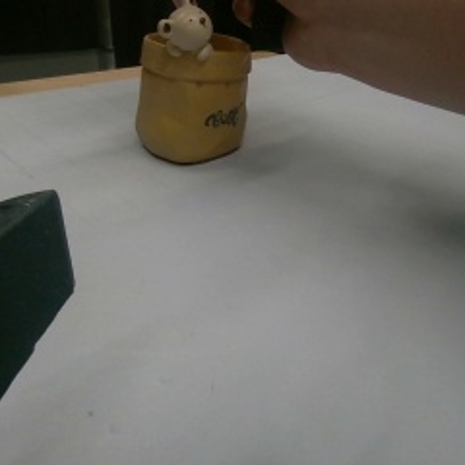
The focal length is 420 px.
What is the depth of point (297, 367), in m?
0.172
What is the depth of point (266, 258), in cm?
22.9
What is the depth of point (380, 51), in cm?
23.4
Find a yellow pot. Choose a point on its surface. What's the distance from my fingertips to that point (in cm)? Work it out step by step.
Where the fingertips would meet: pixel (276, 214), depth ≈ 10.8 cm
Yellow pot: pixel (192, 93), depth ≈ 28.0 cm
Ahead = object depth − fingertip depth = 28.0 − 10.8 = 17.2 cm
Right of the fingertips ≈ -4.8 cm
Down from the fingertips ≈ -8.8 cm
Total distance = √(ahead² + right² + down²) = √(17.2² + (-4.8)² + (-8.8)²) = 19.9 cm
